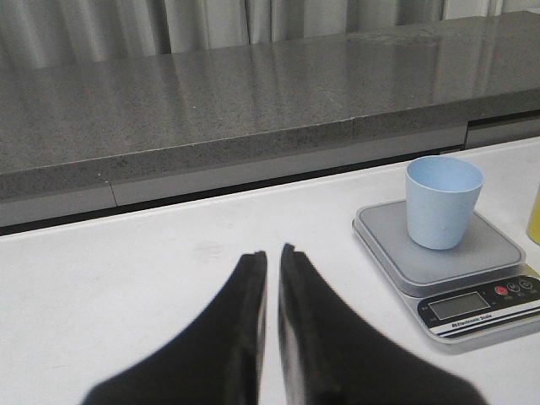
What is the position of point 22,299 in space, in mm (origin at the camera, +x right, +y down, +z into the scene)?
(-288, 134, 484)

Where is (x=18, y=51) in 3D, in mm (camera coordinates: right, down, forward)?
(-640, -336, 1057)

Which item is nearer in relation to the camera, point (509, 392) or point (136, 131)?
point (509, 392)

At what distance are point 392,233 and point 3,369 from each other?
0.427 metres

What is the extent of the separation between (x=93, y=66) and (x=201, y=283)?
2.565 ft

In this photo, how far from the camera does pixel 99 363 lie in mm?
402

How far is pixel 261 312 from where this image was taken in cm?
9.4

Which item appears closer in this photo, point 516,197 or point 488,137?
point 516,197

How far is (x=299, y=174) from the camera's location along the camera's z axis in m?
0.675

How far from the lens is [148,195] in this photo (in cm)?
62.8

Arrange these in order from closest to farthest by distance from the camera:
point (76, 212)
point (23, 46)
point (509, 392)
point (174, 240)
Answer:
1. point (509, 392)
2. point (174, 240)
3. point (76, 212)
4. point (23, 46)

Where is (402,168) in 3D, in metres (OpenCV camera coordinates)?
(0.219, -0.026, 0.687)

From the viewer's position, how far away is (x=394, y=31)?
1.160m

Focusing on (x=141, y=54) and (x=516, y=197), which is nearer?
(x=516, y=197)

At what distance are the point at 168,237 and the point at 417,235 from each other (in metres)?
0.320

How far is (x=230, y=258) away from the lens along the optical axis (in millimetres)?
520

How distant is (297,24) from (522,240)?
921 millimetres

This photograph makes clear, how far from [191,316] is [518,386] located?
0.310 m

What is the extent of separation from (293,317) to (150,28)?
1.126 m

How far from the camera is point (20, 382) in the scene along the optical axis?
38.8 cm

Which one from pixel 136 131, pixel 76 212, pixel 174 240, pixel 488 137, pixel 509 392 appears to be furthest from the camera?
pixel 488 137

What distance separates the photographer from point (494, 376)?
1.183ft

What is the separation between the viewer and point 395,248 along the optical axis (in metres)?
0.462
